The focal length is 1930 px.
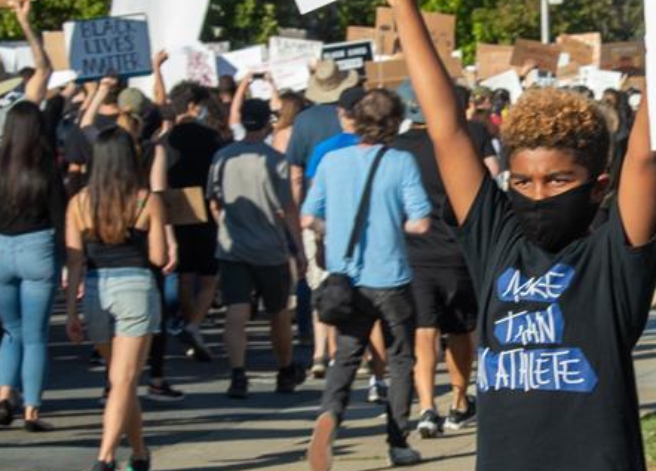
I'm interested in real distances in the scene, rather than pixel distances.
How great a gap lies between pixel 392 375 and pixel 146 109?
5737 mm

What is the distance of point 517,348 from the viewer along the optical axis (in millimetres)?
4107

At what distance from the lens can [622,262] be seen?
4044 millimetres

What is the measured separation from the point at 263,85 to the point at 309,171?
12.0 meters

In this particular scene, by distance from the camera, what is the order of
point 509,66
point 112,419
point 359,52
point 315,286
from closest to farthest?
point 112,419
point 315,286
point 359,52
point 509,66

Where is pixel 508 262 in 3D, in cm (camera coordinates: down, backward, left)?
(6, -419, -39)

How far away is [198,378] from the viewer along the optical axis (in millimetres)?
13937

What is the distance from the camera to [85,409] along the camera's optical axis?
40.7 feet

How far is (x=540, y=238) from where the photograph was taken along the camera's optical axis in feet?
13.6

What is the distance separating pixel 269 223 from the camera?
41.8 ft

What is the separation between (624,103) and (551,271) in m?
10.6

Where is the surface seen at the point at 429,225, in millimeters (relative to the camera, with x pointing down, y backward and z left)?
(-56, -10365, -546)

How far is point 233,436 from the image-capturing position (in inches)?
453

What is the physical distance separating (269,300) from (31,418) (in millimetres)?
2070

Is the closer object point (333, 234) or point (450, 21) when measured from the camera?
point (333, 234)

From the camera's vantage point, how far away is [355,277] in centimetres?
1011

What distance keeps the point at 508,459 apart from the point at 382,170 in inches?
240

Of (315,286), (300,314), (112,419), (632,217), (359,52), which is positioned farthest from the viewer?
(359,52)

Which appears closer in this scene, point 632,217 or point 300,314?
point 632,217

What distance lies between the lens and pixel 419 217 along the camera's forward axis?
33.0 ft

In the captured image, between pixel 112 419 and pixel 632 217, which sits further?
pixel 112 419

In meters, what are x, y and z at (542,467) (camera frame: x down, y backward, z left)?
(0.49, -4.06, -0.45)

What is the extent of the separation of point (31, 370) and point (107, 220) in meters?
1.78
